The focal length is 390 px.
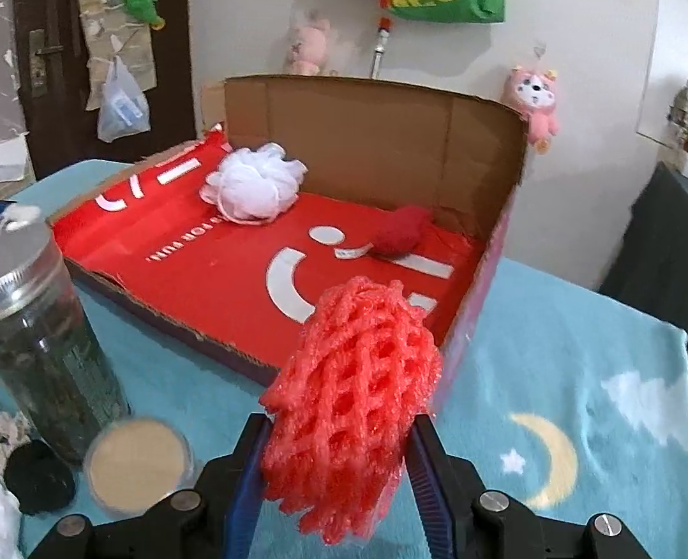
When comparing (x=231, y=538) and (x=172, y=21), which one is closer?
(x=231, y=538)

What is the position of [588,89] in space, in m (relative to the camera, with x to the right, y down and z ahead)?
(0.701, -0.573, 0.887)

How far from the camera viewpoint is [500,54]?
974mm

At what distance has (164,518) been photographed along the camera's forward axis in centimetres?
6.2

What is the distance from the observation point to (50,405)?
136 mm

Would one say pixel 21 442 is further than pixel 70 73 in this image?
No

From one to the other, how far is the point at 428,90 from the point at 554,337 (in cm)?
24.2

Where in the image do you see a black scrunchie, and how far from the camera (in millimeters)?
(40, 484), 131 millimeters

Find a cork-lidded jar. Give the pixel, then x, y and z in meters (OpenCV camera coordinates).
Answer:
(139, 468), at (-0.065, 0.058, 0.102)

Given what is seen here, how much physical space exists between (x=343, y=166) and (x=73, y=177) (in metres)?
0.509

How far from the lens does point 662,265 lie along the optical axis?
69.1 centimetres

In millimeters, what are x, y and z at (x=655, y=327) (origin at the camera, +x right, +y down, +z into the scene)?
(296, 35, 286)

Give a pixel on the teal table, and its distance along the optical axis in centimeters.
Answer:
[563, 417], 21.2 centimeters

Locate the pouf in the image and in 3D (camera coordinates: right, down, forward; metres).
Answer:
(254, 184), at (-0.085, -0.093, 0.367)

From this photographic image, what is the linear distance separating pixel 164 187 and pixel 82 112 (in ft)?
3.940

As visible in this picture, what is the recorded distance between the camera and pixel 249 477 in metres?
0.082

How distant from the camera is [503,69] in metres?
0.995

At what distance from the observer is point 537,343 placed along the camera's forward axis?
0.269 meters

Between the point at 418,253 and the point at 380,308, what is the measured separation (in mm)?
249

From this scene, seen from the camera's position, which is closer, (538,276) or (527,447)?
(527,447)

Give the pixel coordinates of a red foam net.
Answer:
(353,410)

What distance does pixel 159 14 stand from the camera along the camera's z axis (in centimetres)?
124.5
